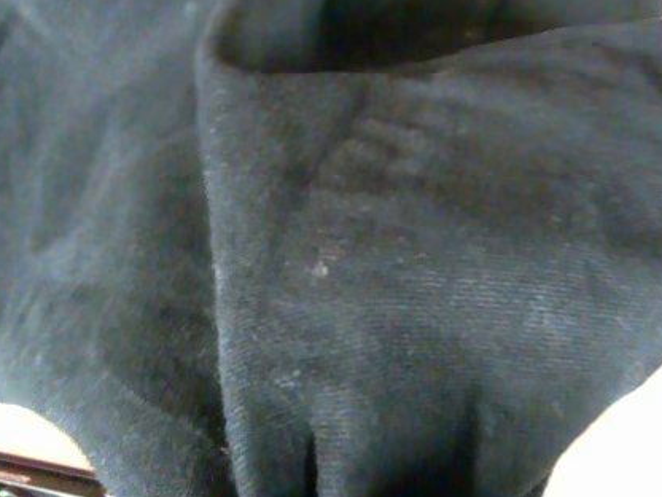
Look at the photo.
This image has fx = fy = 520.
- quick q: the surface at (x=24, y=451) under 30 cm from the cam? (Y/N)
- N.
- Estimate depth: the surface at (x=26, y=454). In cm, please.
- I'd estimate 51.1 cm.
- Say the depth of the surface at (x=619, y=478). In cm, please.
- Depth: 29.9 cm.
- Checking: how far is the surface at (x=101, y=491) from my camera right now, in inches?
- Maybe 18.7 in.
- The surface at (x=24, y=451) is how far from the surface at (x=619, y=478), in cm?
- They're about 51.8 cm apart.
